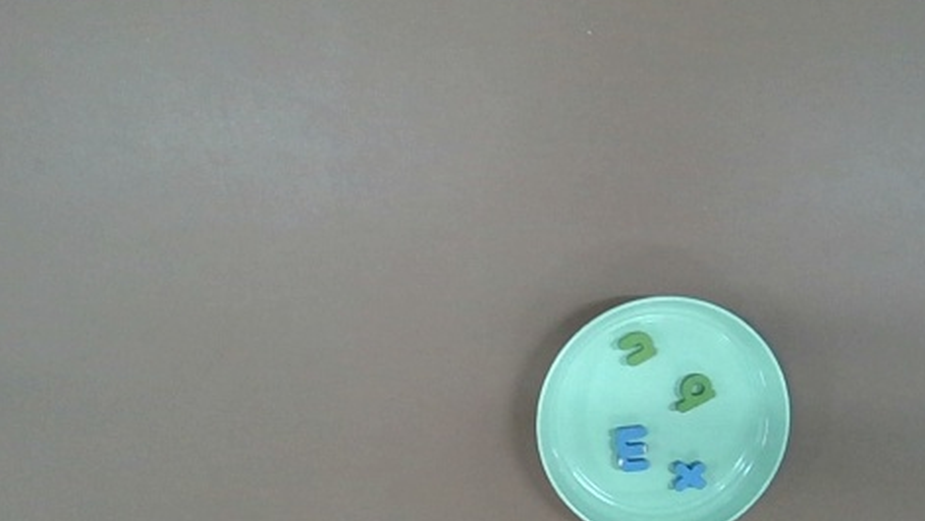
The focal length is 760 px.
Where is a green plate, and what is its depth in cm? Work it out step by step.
Pixel: (672, 366)
Edges: (537, 420), (788, 420)
Span in pixels = 788 - 537 = 251 px
Real span ~ 19.9 cm
Depth = focal length * real span / span in pixels = 760 * 19.9 / 251 = 60.3 cm
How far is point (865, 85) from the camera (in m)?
0.591
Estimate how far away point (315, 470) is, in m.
0.614
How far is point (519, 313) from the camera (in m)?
0.604
